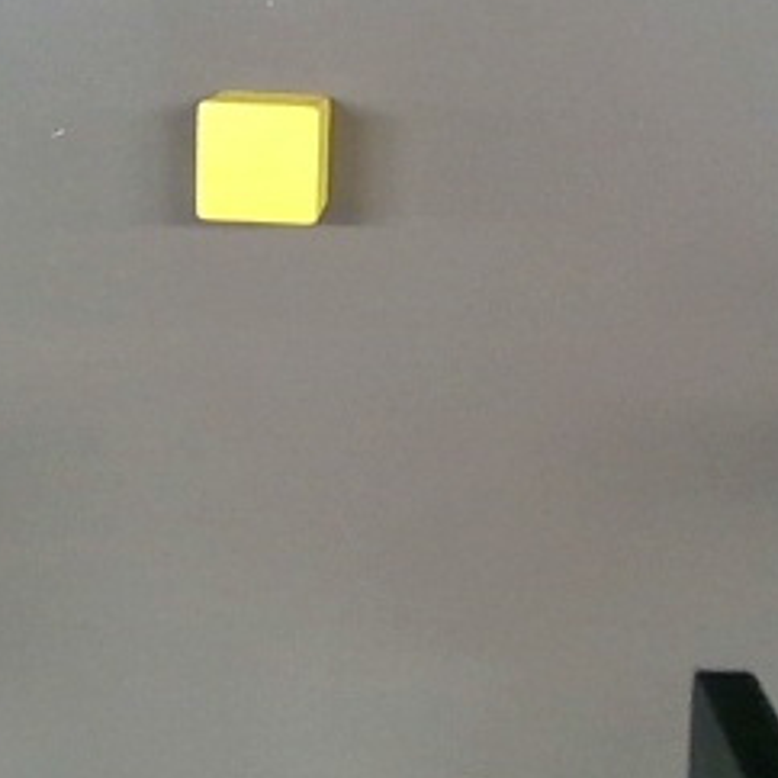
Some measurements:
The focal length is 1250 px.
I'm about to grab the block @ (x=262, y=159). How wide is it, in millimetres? Approximately 56 millimetres
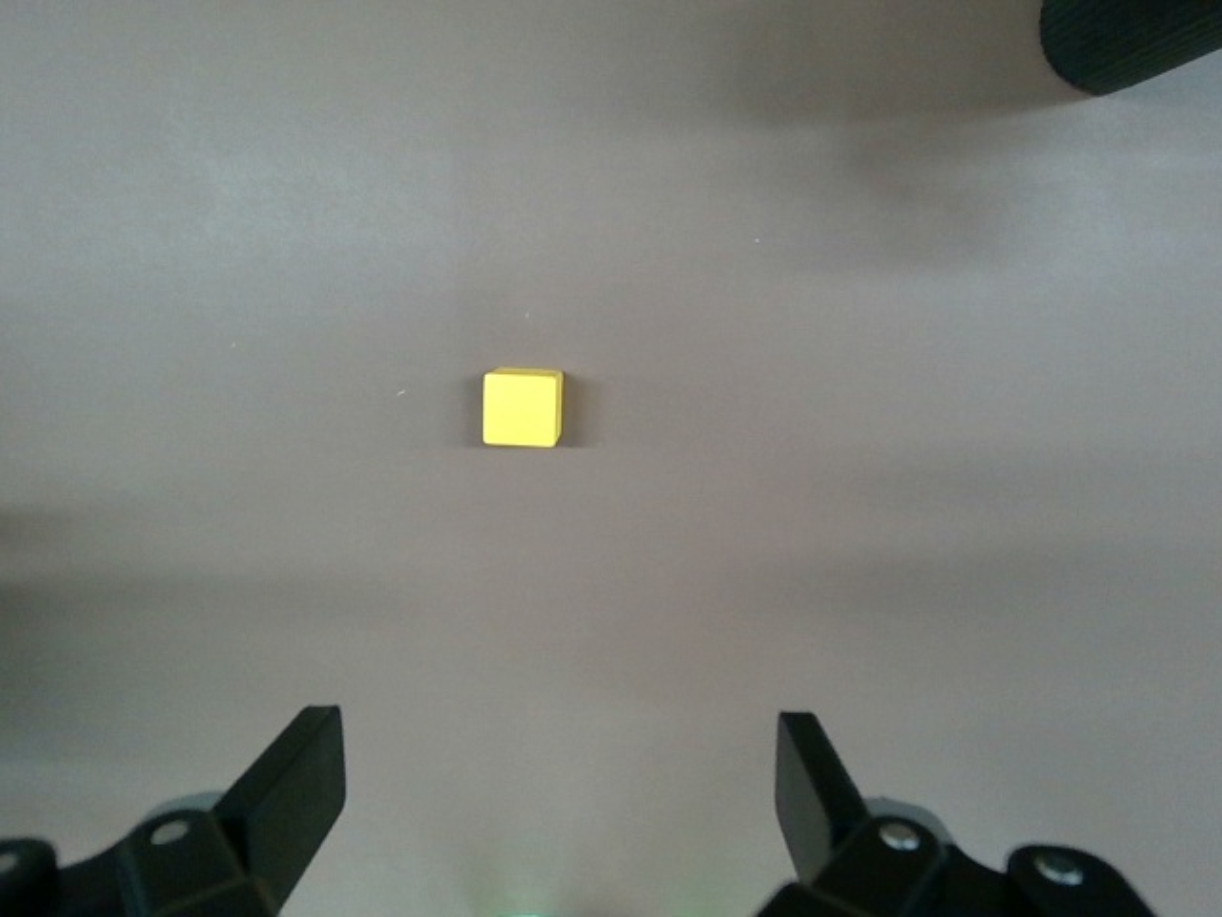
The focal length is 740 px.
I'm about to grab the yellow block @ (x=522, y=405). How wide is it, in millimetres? Approximately 57 millimetres
